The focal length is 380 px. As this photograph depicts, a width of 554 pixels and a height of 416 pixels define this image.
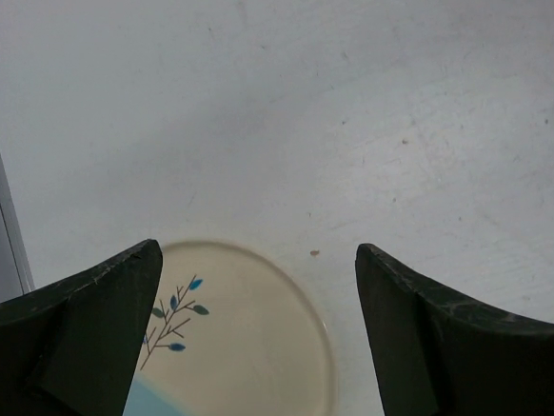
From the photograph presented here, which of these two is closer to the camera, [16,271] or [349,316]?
[349,316]

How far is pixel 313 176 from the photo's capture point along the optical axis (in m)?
0.29

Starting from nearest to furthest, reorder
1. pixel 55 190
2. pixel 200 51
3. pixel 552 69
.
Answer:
pixel 552 69
pixel 200 51
pixel 55 190

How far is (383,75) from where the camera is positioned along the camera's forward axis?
0.28 metres

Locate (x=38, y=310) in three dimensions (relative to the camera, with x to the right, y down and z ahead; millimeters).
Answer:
(-51, 22, 78)

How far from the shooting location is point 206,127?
30.8cm

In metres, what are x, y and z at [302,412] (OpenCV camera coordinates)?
(0.019, 0.153, 0.277)

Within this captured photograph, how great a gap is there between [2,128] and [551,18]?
1.523 feet

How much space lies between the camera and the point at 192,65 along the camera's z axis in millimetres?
312

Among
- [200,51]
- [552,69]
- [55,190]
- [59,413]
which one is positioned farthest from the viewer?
[55,190]

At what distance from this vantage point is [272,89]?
29.8 cm

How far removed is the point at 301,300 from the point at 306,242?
0.04m

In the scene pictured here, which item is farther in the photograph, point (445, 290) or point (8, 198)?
point (8, 198)

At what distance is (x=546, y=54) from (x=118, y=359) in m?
0.32

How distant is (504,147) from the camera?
0.869 ft

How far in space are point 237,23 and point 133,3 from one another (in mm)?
100

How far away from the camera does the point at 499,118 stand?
0.874 ft

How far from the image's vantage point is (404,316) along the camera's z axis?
0.10m

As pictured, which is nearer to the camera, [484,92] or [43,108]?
[484,92]

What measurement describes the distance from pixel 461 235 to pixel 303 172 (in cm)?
12.3

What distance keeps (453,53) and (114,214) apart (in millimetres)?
299

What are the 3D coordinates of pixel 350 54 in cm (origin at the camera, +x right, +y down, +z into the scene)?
(5.7, -11.8, 28.8)

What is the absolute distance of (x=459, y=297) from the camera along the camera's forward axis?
90 mm
